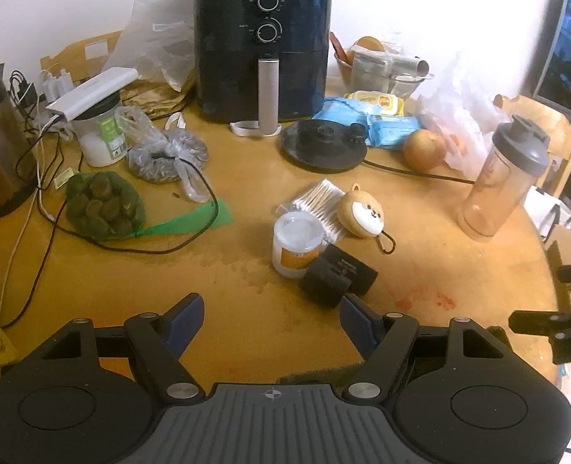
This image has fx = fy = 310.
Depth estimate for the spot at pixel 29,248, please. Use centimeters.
34.8 centimeters from the camera.

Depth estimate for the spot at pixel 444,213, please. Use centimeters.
45.0 centimeters from the camera.

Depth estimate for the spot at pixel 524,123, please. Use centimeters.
27.9 centimeters from the camera.

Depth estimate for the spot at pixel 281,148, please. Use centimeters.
52.3 centimeters from the camera.

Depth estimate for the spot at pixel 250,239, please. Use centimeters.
39.3 centimeters from the camera.

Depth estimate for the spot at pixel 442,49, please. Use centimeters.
79.6 centimeters from the camera.

